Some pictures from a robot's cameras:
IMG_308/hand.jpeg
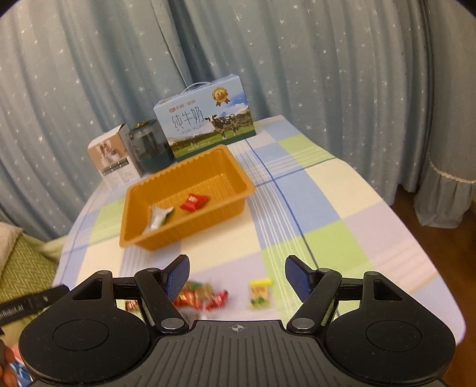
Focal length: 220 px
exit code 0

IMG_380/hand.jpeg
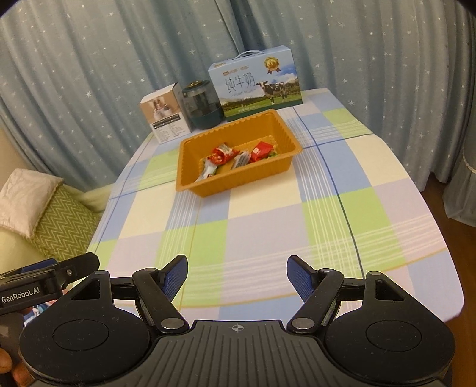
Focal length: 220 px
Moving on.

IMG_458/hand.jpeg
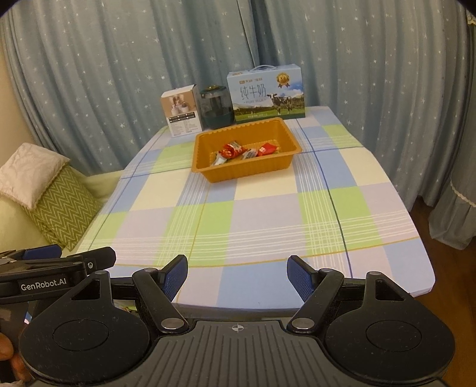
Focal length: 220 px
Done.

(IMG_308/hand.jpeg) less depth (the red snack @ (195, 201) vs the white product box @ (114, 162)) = The red snack.
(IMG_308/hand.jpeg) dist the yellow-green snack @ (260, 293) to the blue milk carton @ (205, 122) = 0.53 m.
